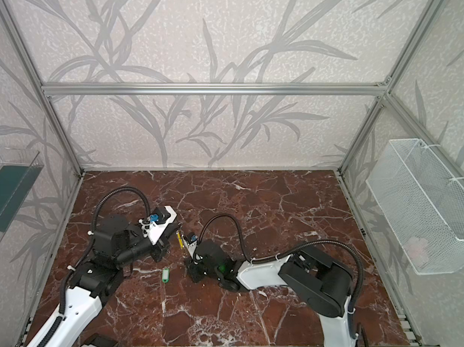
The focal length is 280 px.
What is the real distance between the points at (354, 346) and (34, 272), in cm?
98.3
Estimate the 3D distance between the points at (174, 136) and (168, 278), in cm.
56.8
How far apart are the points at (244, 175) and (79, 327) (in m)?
0.896
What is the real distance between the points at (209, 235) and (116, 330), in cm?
42.9
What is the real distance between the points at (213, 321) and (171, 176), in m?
0.622
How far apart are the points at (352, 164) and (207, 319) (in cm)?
91.5
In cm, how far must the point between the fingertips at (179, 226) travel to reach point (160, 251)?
11.0
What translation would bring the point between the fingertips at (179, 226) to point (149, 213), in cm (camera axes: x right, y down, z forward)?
-5.4, -4.1, -13.1
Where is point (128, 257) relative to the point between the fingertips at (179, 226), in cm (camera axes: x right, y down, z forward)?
-10.5, 5.6, -11.7
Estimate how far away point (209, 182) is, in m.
1.198
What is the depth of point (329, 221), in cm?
107.0
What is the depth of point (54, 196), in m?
1.099
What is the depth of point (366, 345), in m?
0.757
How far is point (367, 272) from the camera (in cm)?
93.9
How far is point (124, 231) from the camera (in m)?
0.564
